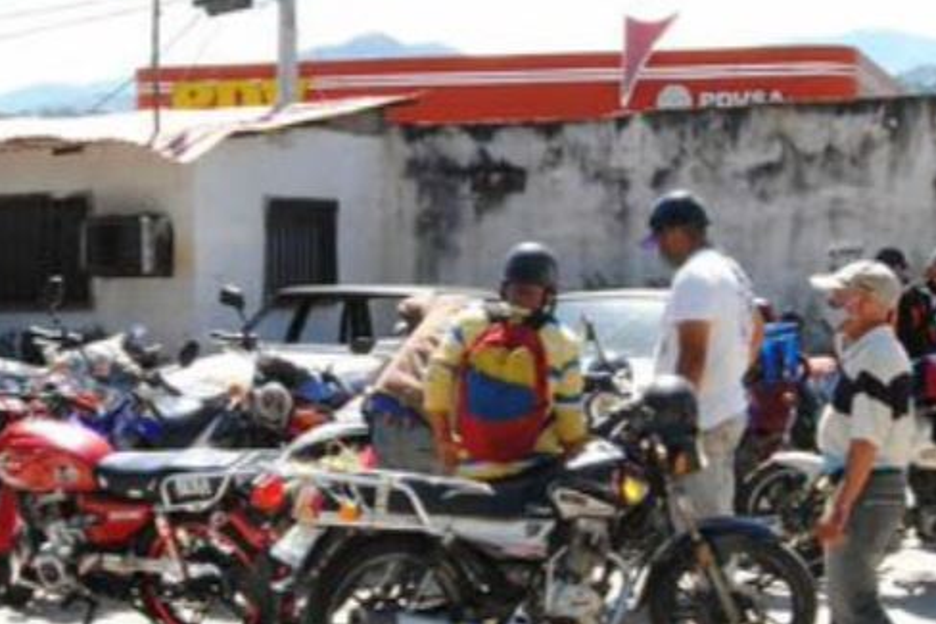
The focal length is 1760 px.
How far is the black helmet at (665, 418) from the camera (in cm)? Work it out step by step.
Edges: (656, 378), (691, 451)
Physical span ≈ 29.7 cm
Span in pixels = √((691 − 656)² + (451 − 378)²) = 81 px
Depth = focal length × physical span ÷ span in pixels = 1760 × 29.7 ÷ 81 = 645.3 cm
